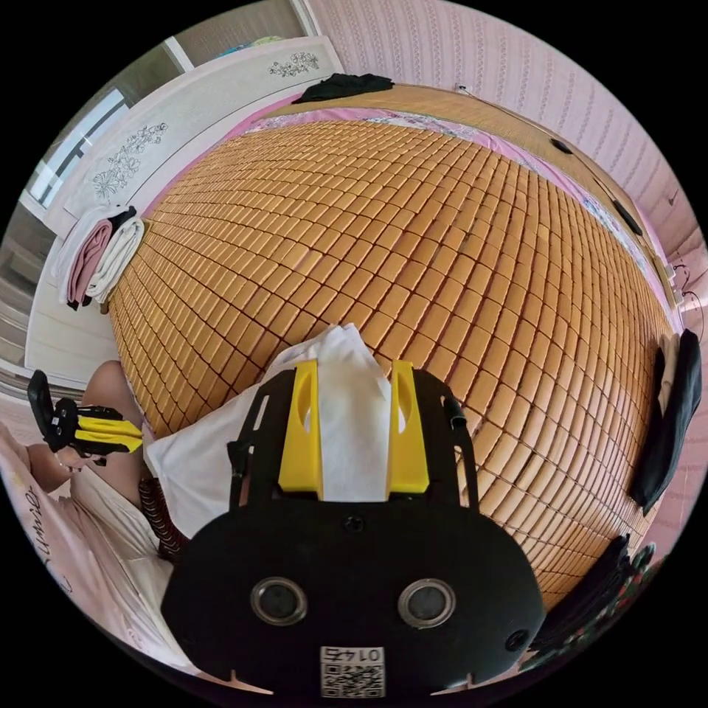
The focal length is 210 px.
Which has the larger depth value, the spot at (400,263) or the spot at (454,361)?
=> the spot at (400,263)
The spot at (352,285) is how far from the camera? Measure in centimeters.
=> 22.2 centimeters
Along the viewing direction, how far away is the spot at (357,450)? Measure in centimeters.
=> 17.0 centimeters
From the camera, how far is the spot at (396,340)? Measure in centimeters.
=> 20.0 centimeters
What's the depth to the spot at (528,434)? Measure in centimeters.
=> 15.9 centimeters
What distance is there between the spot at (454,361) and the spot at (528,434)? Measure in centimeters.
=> 11.3 centimeters
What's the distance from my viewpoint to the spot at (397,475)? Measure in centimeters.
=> 6.1 centimeters
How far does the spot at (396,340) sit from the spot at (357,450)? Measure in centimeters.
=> 11.0 centimeters
